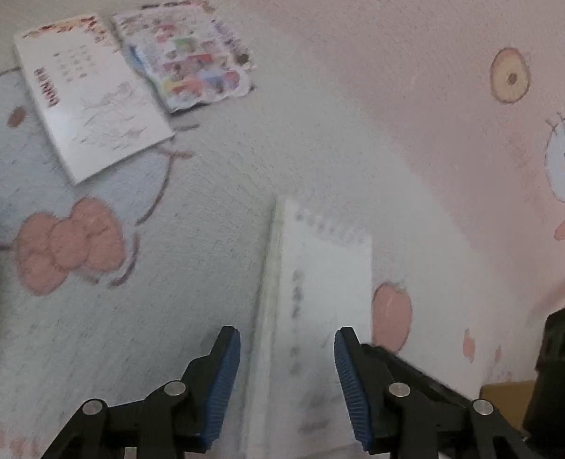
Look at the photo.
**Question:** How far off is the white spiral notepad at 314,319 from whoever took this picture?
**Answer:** 6 inches

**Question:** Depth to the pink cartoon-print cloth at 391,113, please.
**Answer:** 9 inches

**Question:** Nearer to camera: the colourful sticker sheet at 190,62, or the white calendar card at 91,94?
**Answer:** the white calendar card

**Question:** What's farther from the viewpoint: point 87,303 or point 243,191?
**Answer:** point 243,191

